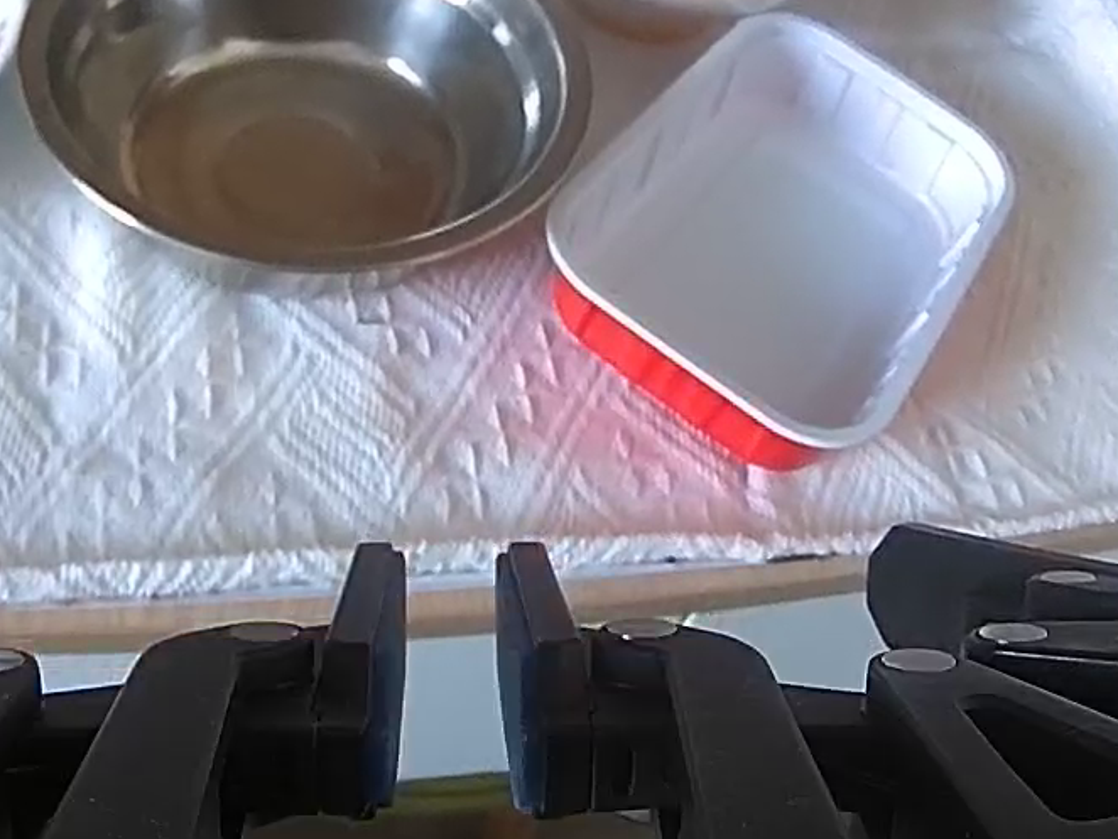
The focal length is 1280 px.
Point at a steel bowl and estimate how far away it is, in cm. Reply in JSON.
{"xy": [284, 71], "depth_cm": 43.5}
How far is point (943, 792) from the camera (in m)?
0.07
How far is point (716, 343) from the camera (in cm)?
39.6
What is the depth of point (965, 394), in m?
0.41
